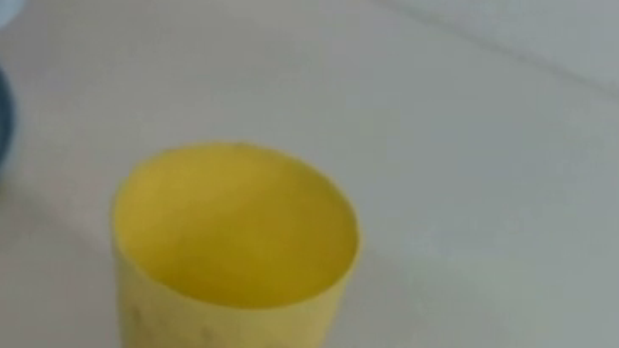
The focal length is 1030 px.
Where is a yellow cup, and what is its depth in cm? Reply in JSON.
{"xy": [238, 243], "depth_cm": 36.3}
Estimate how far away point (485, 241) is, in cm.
47.3
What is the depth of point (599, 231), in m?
0.499
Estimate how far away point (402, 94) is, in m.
0.538
